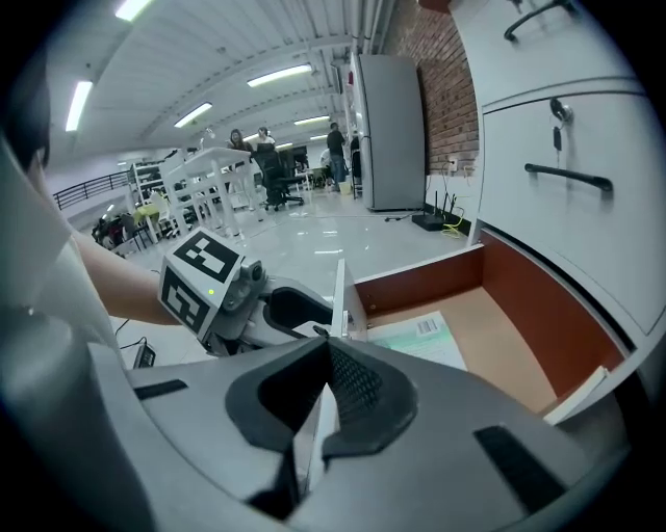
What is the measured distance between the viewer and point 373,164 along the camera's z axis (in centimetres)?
124.1

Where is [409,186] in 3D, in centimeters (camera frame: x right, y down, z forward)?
(74.8, -70.1, 130.0)

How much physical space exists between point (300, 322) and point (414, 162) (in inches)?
62.78

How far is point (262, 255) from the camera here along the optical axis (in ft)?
2.916

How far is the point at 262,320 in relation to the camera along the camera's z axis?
0.148 m

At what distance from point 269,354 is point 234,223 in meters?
1.589

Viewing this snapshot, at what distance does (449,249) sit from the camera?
2.245 ft

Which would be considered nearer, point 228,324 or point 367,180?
point 228,324

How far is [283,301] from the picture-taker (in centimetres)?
20.0

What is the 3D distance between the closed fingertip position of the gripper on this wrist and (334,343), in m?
0.014

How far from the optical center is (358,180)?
2337mm

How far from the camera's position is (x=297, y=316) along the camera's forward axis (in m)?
0.214

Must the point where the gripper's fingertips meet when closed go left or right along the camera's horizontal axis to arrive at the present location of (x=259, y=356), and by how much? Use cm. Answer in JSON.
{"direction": "left", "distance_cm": 3.1}

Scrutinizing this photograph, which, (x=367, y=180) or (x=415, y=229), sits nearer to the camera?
(x=415, y=229)

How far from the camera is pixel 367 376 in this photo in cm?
7.0

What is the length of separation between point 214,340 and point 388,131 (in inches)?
64.65

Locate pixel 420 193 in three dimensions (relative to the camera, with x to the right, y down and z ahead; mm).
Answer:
(876, -648, 1319)

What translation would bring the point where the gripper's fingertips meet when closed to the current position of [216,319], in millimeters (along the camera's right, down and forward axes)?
(-95, 0, 14)

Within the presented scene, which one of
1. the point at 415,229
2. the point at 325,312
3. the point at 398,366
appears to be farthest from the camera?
the point at 415,229

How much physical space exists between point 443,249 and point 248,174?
6.114ft

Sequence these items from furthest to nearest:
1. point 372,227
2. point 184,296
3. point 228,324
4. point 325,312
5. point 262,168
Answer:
point 262,168 → point 372,227 → point 325,312 → point 228,324 → point 184,296

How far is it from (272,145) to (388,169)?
2.180 meters

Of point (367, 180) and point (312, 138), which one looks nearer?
point (367, 180)

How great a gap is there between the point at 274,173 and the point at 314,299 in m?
2.580

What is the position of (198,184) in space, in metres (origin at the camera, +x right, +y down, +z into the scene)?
(-1.277, -0.752, 1.182)

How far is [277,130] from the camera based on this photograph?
3880 millimetres

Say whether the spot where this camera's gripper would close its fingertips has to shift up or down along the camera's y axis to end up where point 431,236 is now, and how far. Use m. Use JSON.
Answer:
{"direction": "up", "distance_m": 0.203}
